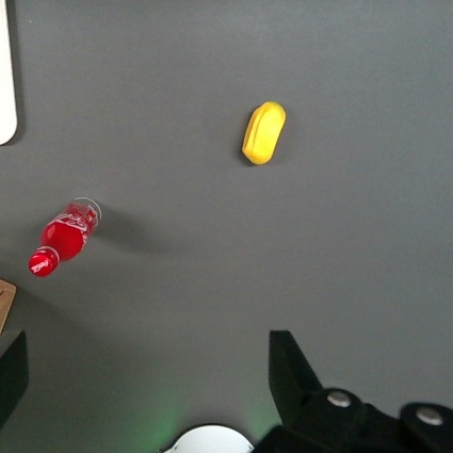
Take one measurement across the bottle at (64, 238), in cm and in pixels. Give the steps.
Physical size ~ 5.0 cm
Edge pixels: (49, 223), (78, 252)
Apparent size = sqrt((78 - 49)**2 + (252 - 223)**2) = 41 px
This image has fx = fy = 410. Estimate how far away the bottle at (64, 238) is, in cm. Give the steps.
Distance from the camera = focal length * physical size / apparent size = 410 * 5.0 / 41 = 50.0 cm
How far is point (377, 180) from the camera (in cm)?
58.2
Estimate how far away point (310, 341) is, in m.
0.650
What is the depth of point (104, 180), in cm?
59.5
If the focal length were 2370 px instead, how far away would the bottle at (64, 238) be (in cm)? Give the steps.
Distance from the camera = focal length * physical size / apparent size = 2370 * 5.0 / 41 = 289.0 cm
